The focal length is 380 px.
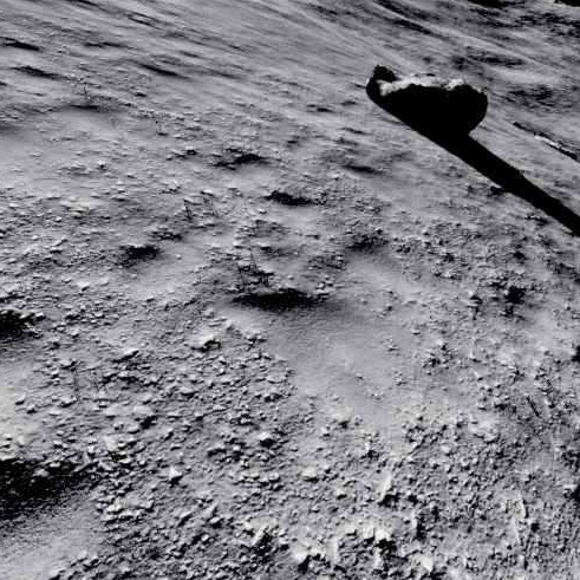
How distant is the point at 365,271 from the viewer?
174 inches

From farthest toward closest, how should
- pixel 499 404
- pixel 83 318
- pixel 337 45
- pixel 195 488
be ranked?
pixel 337 45 > pixel 499 404 > pixel 83 318 > pixel 195 488

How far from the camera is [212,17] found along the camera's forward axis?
1210 cm

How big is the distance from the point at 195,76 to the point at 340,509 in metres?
7.84

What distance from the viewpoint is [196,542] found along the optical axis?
1.92 m

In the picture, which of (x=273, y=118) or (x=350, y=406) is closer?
(x=350, y=406)

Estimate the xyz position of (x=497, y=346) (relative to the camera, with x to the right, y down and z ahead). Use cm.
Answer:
(221, 61, 425)

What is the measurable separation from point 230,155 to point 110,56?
352cm

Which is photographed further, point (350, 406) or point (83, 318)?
point (350, 406)

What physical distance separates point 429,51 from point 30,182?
93.1 meters

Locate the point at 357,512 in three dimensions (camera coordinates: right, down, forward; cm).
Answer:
(41, 137, 237)

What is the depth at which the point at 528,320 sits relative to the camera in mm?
4926

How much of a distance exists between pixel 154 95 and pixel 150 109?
609 mm

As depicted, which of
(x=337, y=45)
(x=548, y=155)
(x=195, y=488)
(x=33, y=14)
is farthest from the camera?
(x=337, y=45)

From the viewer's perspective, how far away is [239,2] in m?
16.3

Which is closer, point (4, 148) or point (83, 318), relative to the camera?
point (83, 318)

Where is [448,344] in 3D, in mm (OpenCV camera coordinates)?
(1580, 549, 3961)

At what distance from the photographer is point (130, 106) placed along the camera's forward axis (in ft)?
17.8

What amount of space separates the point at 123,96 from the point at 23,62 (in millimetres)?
1477

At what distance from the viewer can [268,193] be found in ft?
16.2

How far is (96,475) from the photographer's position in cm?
196

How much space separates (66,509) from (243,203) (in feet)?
11.5

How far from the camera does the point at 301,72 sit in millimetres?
10778
